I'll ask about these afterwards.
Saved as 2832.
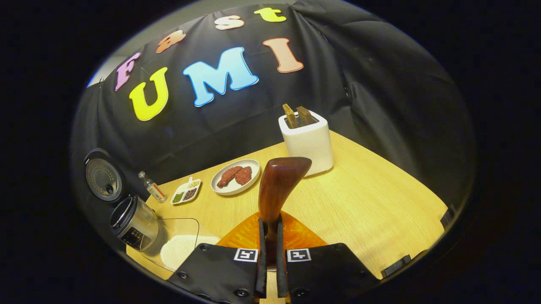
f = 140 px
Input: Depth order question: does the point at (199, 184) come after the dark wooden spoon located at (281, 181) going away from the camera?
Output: Yes
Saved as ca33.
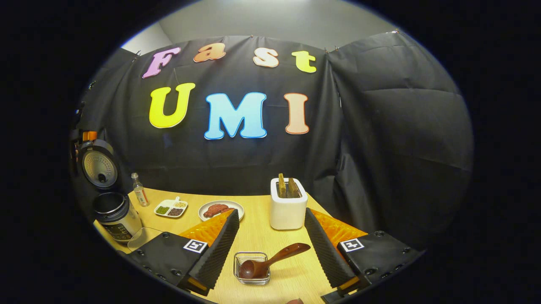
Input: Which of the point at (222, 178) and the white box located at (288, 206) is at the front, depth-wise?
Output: The white box located at (288, 206)
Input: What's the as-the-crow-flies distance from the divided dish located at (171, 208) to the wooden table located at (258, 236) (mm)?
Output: 435 millimetres
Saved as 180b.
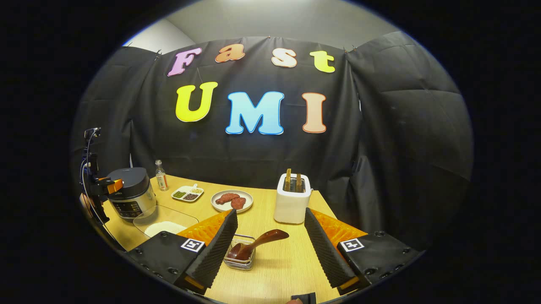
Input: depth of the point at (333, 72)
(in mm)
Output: 765 millimetres
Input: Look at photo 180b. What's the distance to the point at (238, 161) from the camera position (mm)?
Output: 849 millimetres
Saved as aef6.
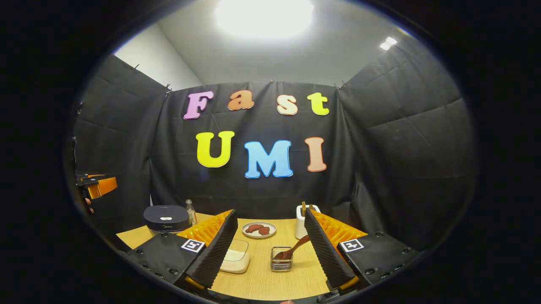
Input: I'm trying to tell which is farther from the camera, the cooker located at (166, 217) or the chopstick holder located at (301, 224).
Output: The chopstick holder
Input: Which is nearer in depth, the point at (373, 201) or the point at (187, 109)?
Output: The point at (373, 201)
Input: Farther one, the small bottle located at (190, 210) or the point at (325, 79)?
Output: The point at (325, 79)
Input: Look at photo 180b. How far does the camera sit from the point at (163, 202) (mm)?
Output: 476 millimetres
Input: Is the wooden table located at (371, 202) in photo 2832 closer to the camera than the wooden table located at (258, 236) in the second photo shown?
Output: Yes
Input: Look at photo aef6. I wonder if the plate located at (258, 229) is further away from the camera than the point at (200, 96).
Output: No
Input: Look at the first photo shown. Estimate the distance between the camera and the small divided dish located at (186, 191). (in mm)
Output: 493 millimetres
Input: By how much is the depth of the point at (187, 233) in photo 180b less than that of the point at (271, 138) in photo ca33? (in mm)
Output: 729 millimetres
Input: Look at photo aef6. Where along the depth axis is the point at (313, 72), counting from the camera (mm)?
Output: 2146 millimetres
